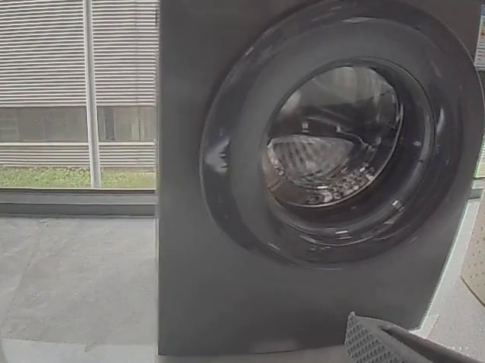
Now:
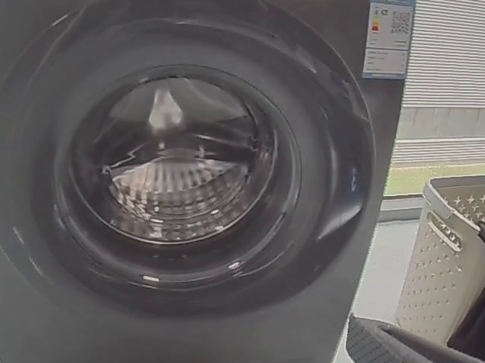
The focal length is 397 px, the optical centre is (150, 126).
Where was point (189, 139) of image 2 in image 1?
[350, 117]
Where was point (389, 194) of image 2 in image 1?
hidden
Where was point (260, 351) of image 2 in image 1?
[381, 297]
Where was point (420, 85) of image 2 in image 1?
hidden
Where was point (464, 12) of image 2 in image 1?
out of view
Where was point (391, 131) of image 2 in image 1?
out of view
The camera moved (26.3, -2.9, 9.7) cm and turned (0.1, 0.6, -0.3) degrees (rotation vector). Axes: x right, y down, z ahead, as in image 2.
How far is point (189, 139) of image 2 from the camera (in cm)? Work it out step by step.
In image 1: (350, 117)
Lens distortion: too large to triangulate
Depth ≈ 49.9 cm
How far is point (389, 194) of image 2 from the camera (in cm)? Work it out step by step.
In image 1: hidden, so can't triangulate
Depth ≈ 123.9 cm
